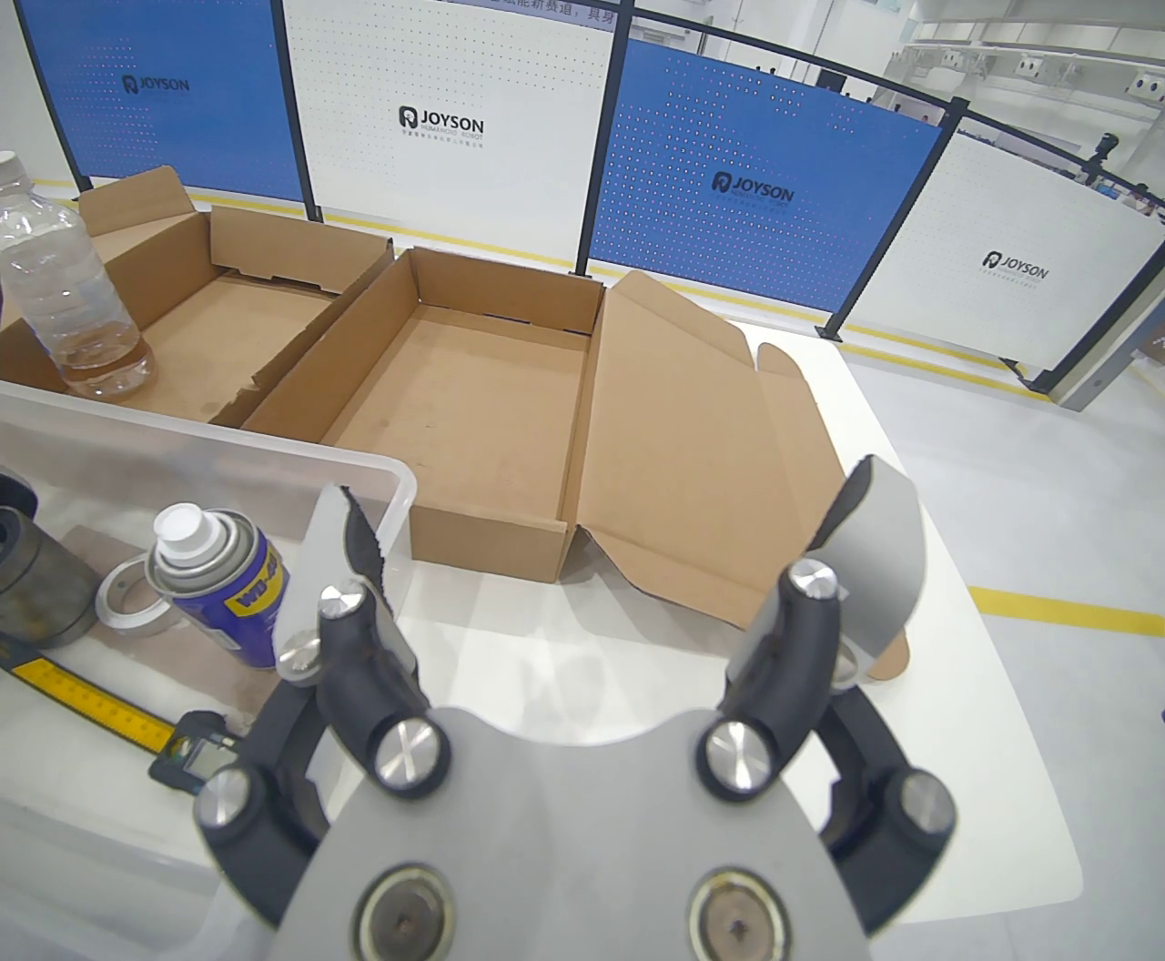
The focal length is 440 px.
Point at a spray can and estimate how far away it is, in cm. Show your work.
Location: (212, 561)
Opposite edges: (191, 619), (263, 533)
Span in pixels = √((263 - 191)² + (619 - 533)²) = 112 px
Physical span ≈ 4.6 cm
Distance from the camera = focal length × physical span / span in pixels = 440 × 4.6 / 112 = 18.1 cm
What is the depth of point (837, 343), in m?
2.329
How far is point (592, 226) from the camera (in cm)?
221.7
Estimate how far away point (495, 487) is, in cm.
34.3
